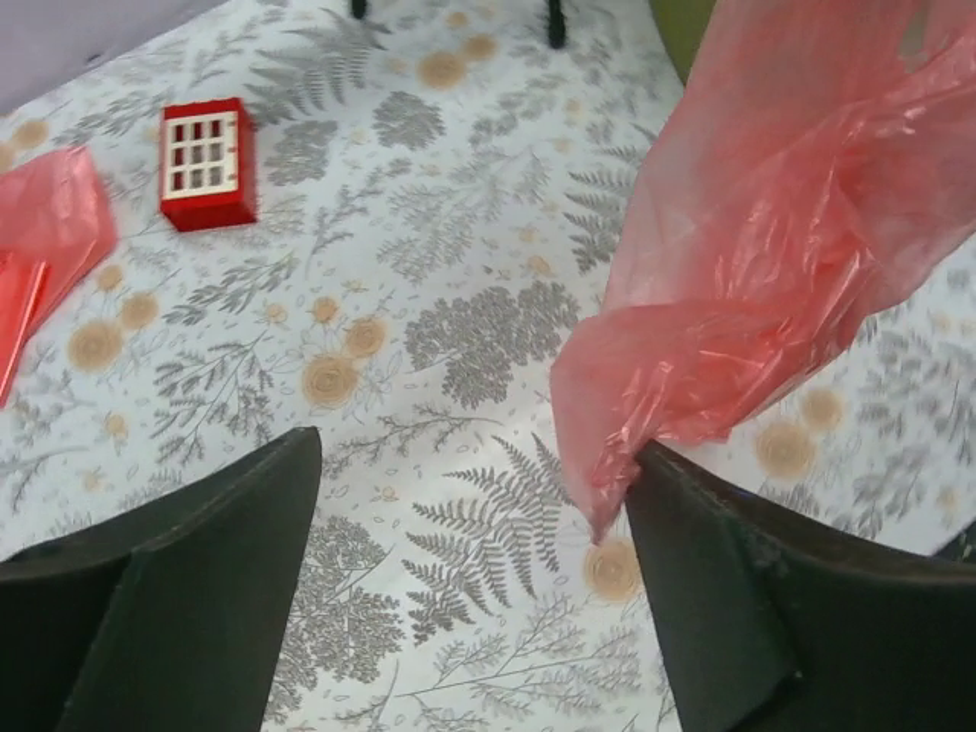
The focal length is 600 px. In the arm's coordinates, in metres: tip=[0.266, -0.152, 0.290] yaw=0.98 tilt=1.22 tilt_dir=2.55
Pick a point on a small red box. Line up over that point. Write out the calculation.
Small red box: pixel (208, 166)
Spot straight below the gripper: (472, 530)
Error right in the image: about -0.203 m
Error up in the image: about 0.262 m
Image right, in the arm's axes = (cos(yaw), sin(yaw)) = (cos(0.98), sin(0.98)) = (0.557, 0.830)
Image up, in the arm's axes = (-sin(yaw), cos(yaw)) = (-0.830, 0.557)
Move = error right * image right + error up * image up = -0.203 * (0.557, 0.830) + 0.262 * (-0.830, 0.557) = (-0.331, -0.023) m
Target = tip + move = (0.266, -0.152) + (-0.331, -0.023) = (-0.065, -0.175) m
Length of the move = sqrt((-0.331)^2 + (-0.023)^2) = 0.332 m
Already lined up (within 0.02 m)? 0.332 >= 0.02, so no
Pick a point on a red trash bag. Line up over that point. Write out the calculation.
Red trash bag: pixel (804, 189)
Spot straight below the gripper: (472, 530)
Error right in the image: about 0.080 m
Error up in the image: about 0.056 m
Image right, in the arm's axes = (cos(yaw), sin(yaw)) = (cos(0.98), sin(0.98)) = (0.557, 0.830)
Image up, in the arm's axes = (-sin(yaw), cos(yaw)) = (-0.830, 0.557)
Move = error right * image right + error up * image up = 0.080 * (0.557, 0.830) + 0.056 * (-0.830, 0.557) = (-0.002, 0.098) m
Target = tip + move = (0.266, -0.152) + (-0.002, 0.098) = (0.264, -0.054) m
Length of the move = sqrt((-0.002)^2 + 0.098^2) = 0.098 m
Already lined up (within 0.02 m)? 0.098 >= 0.02, so no
